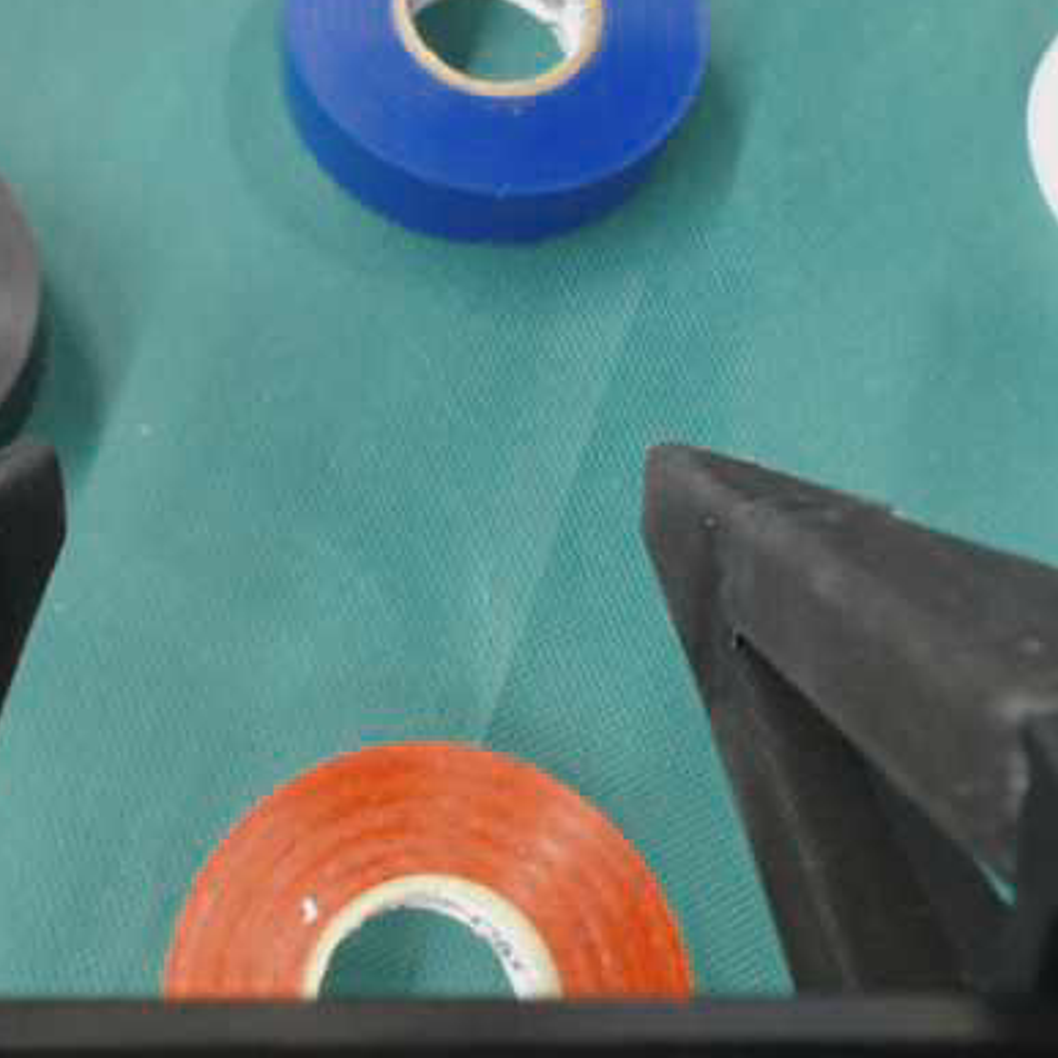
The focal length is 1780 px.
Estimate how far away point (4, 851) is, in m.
0.264
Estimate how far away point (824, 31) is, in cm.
33.6
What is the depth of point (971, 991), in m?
0.114
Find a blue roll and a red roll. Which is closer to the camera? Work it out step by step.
Blue roll: pixel (455, 154), depth ≈ 29.7 cm
Red roll: pixel (460, 832), depth ≈ 25.3 cm
Depths: 25.3 < 29.7
Closer to the camera: red roll
